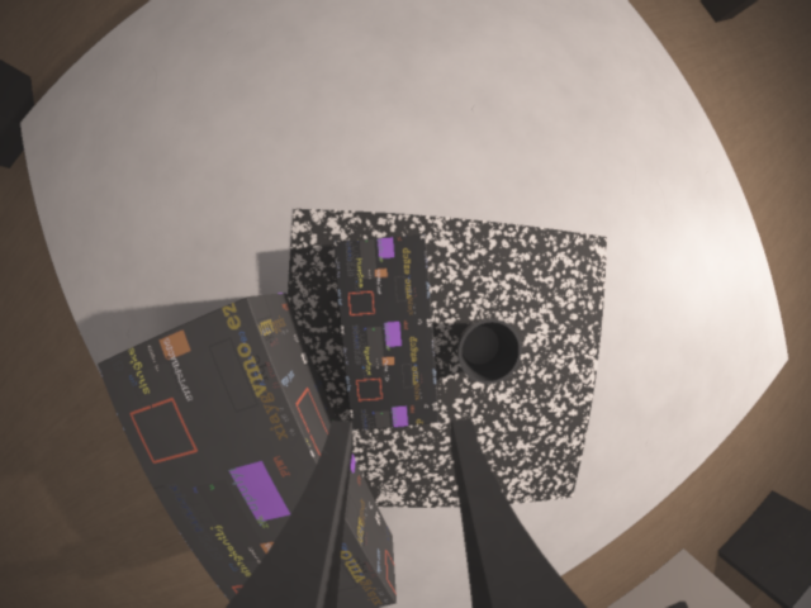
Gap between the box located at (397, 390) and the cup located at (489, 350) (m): 0.019 m
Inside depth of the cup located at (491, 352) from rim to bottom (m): 0.034 m
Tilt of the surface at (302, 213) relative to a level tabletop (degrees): 2 deg
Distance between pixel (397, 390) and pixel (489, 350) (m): 0.092 m
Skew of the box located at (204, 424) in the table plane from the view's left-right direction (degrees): 70 deg
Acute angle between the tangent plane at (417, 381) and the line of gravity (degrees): 90 deg
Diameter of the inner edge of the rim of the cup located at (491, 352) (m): 0.047 m
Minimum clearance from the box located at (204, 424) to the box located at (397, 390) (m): 0.017 m
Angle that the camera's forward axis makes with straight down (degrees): 5 deg
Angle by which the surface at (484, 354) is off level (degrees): 1 deg
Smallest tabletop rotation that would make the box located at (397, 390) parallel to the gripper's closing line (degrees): 86 deg
